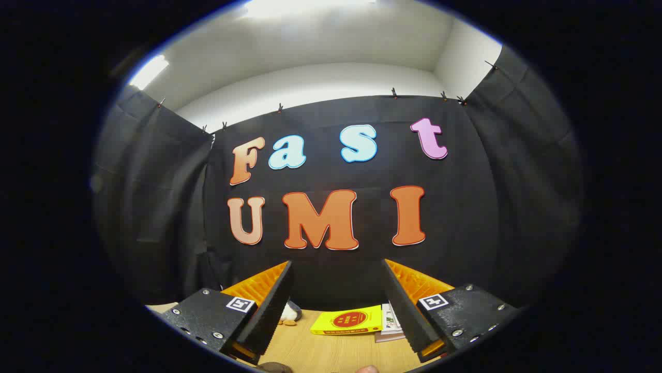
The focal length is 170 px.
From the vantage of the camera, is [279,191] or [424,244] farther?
[279,191]

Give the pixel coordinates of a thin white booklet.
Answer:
(390, 320)

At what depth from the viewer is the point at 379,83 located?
126.8cm

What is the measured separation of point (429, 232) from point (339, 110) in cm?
92.8

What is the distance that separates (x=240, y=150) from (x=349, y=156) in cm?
77.7

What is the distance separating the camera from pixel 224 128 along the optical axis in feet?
3.806

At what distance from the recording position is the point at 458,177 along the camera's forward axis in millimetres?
707

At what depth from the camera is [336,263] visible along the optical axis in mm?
719

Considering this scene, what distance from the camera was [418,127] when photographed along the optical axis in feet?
2.685

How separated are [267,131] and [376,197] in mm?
861

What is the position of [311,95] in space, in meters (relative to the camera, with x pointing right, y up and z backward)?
(-0.234, 1.032, -1.312)

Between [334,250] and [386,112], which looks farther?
[386,112]

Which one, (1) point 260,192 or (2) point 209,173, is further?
(2) point 209,173

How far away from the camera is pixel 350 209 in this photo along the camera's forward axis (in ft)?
2.503

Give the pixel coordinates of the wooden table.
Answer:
[320, 349]

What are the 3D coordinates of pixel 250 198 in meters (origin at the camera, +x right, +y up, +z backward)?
(-0.504, -0.032, -0.903)

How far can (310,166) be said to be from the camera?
864 mm

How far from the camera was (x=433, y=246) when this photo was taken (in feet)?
2.165

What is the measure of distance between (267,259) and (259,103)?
64.09 inches
